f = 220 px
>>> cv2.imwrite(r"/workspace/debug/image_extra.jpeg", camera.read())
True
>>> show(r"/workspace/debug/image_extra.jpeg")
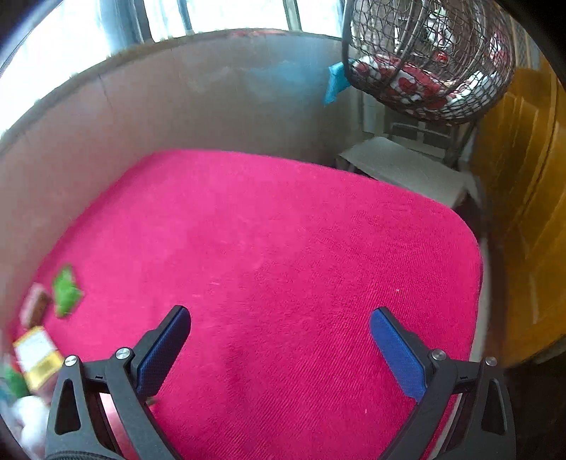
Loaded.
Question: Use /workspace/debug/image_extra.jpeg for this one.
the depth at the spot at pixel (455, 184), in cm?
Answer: 87.7

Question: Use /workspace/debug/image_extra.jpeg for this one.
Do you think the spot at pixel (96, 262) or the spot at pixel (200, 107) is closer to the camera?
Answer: spot at pixel (96, 262)

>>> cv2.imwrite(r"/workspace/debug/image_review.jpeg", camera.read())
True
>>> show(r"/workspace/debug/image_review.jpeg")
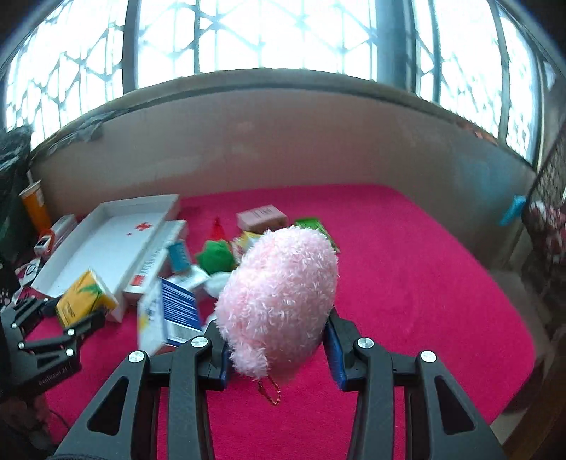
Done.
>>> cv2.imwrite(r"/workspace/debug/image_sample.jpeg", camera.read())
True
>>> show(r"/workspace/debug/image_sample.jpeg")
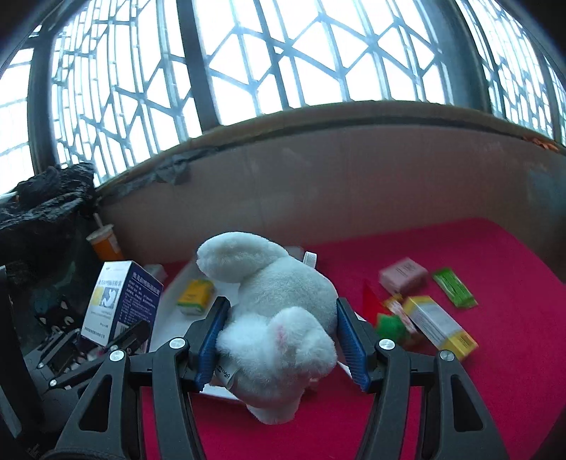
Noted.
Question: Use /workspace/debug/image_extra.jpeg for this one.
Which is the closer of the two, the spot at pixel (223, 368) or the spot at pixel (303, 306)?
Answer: spot at pixel (223, 368)

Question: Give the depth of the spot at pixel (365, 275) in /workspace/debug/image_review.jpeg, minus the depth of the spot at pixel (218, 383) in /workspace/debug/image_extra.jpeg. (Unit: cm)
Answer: 16.4

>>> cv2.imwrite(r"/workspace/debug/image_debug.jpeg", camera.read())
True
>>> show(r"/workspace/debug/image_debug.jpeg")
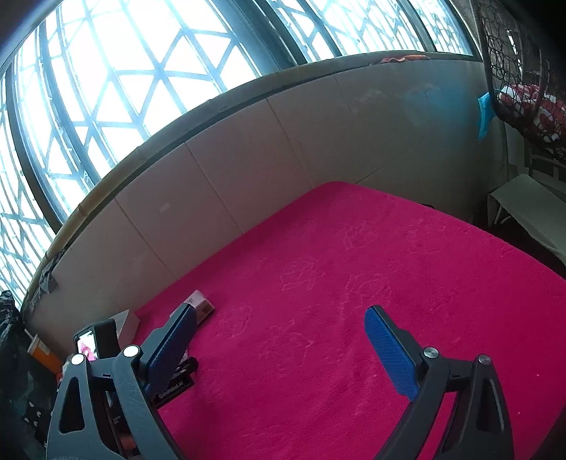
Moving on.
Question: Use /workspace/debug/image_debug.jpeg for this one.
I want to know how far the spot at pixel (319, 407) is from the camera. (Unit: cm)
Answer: 14.9

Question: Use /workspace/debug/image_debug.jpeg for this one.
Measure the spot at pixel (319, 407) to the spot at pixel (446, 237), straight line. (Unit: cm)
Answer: 23.9

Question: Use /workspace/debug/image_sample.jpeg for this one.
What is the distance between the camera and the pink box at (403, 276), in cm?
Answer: 30.2

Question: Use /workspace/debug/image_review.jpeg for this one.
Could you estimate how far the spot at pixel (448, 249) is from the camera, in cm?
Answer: 31.4

